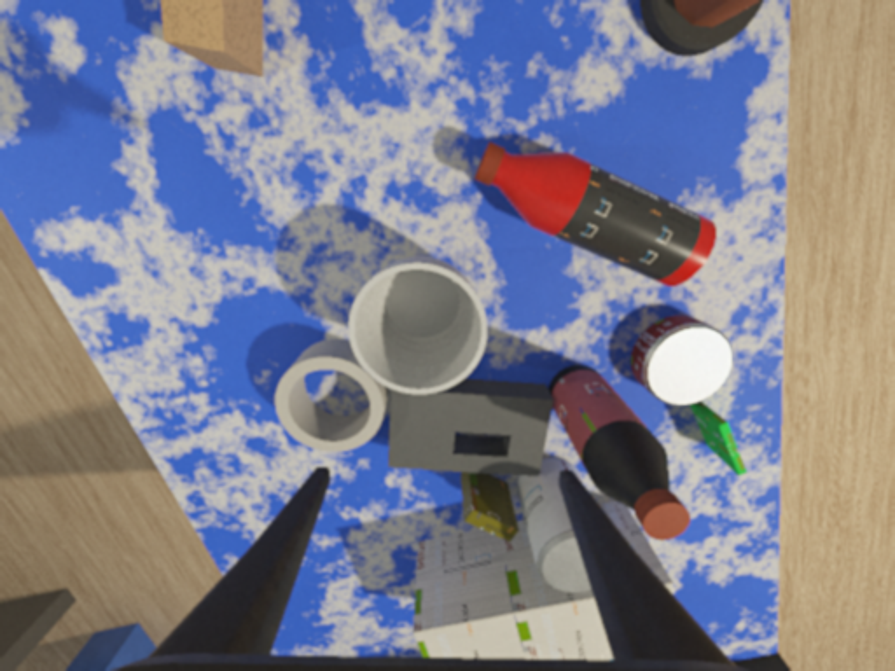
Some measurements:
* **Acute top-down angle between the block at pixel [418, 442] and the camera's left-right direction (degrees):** 5
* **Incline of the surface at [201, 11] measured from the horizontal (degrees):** 0
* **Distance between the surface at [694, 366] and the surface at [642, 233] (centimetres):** 15
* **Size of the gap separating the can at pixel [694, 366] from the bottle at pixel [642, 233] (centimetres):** 4
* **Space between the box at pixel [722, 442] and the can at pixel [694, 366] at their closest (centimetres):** 2
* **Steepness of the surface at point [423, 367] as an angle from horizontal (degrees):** 85
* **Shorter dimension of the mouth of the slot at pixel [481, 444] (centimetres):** 3
